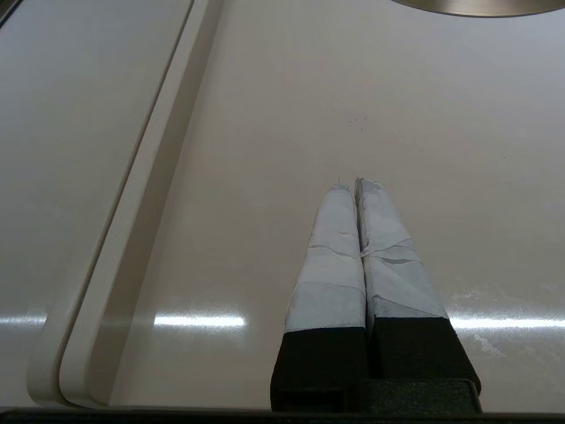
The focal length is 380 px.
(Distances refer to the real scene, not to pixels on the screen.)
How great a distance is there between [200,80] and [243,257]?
194 mm

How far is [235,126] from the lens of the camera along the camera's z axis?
32.4cm

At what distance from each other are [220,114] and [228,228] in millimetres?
117

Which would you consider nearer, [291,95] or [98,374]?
[98,374]

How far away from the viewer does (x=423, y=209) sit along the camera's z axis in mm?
251

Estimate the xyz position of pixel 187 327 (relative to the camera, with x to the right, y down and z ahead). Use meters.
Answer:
(-0.056, 0.068, 0.230)

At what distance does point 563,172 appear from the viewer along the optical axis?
24.8 centimetres

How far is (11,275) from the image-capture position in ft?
0.872

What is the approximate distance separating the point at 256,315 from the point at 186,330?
0.136 feet

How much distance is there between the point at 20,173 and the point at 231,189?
177mm

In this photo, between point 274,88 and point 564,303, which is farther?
point 274,88

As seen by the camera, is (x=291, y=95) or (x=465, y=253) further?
(x=291, y=95)

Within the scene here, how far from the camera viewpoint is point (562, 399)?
0.572 ft

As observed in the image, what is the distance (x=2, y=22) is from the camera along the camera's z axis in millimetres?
479

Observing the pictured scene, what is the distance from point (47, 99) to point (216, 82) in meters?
0.160

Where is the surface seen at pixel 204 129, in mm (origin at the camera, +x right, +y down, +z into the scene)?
(-64, -69, 327)

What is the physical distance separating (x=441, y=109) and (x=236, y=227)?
0.618 feet

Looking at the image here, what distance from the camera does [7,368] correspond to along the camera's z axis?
227mm

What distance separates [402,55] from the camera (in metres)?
0.343

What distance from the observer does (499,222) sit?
235mm

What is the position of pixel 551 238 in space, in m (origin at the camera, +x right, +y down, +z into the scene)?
(0.169, 0.016, 0.223)
